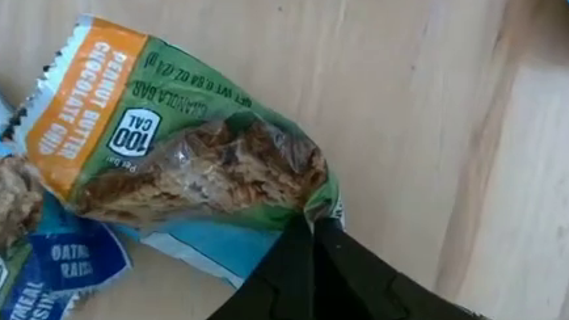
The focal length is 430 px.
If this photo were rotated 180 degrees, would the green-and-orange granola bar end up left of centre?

no

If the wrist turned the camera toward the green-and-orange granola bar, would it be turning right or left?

left

